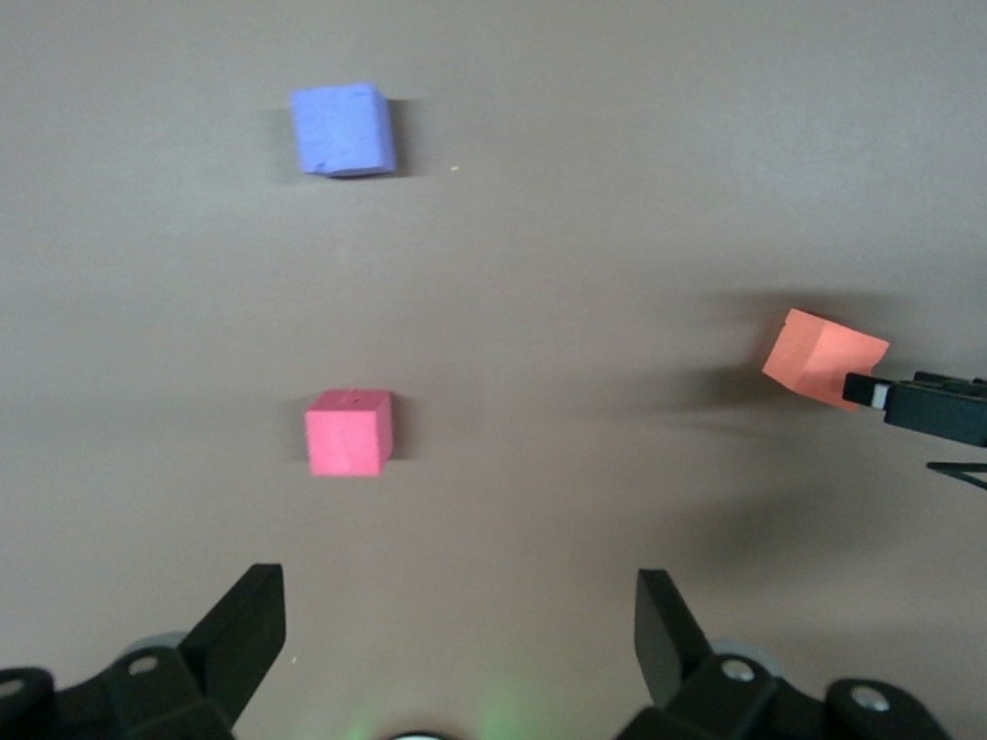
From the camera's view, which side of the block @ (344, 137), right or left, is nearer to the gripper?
right
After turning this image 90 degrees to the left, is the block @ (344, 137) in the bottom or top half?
bottom
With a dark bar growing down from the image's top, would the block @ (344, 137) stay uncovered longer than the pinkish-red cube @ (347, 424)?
no
